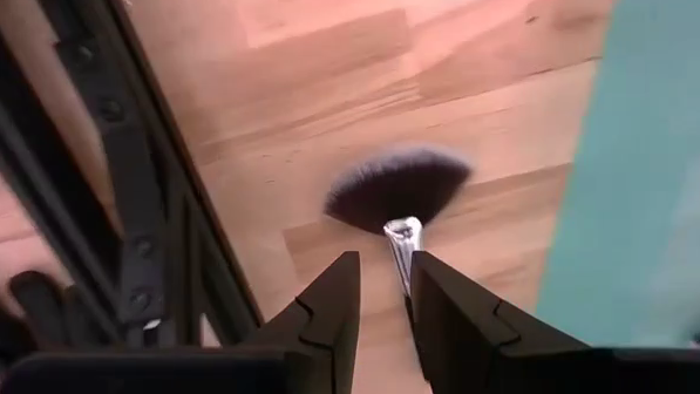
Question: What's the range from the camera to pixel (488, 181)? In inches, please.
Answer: 7.3 inches.

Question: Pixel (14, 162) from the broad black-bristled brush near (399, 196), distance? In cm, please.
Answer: 17.1 centimeters.

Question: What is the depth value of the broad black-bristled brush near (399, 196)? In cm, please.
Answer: 18.9 centimeters.

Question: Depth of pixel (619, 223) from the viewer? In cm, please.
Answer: 19.3 centimeters.

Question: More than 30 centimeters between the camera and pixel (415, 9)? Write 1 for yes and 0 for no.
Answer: 0

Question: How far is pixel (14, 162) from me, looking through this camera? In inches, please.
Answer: 6.4 inches.

